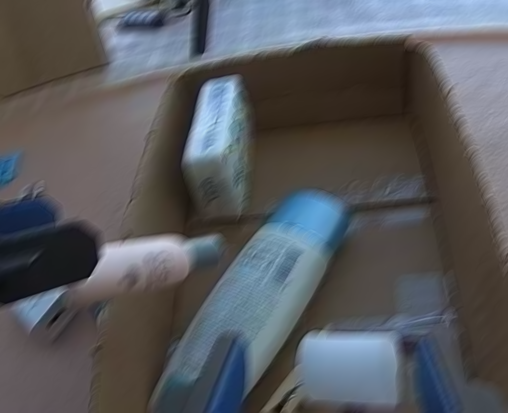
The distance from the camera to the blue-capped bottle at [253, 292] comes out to 21.9 centimeters.
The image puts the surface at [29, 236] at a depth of 11.9 centimeters.
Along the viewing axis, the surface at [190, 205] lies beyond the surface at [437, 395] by 22.0 centimeters.
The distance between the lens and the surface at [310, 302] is 24.2 centimeters.
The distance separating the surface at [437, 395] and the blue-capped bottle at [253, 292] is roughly 14.2 centimeters.
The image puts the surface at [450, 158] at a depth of 22.8 centimeters.
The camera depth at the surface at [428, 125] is 26.6 centimeters.
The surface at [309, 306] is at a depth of 23.9 centimeters.
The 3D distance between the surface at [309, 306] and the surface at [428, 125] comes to 13.3 centimeters.
